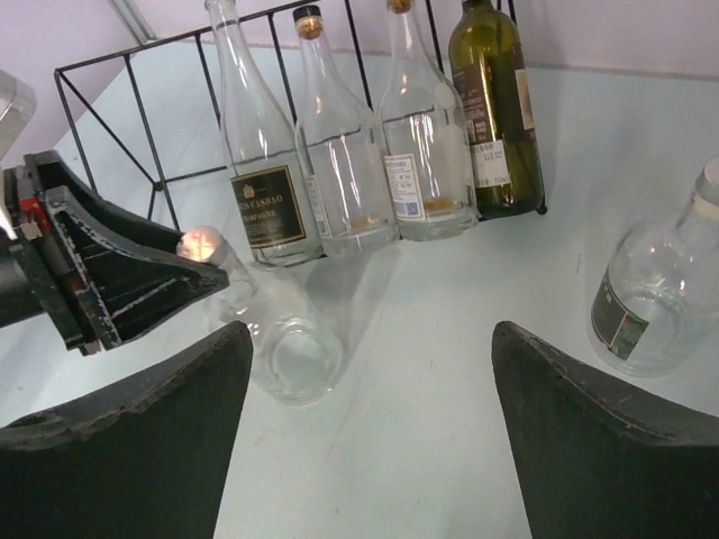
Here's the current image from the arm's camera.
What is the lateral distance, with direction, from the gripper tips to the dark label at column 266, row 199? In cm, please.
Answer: left: 11.0 cm
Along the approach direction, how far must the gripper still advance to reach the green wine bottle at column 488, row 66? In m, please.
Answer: ~0.383 m
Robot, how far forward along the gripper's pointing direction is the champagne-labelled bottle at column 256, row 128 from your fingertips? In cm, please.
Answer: ~35.7 cm
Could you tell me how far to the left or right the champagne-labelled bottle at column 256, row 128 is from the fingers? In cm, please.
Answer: left: 12.0 cm
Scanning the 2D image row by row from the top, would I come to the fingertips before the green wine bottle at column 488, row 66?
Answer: no
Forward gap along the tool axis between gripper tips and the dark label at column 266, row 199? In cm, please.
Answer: ~30.0 cm
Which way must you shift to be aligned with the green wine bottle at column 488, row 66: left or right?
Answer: right
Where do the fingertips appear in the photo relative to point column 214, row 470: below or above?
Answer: above
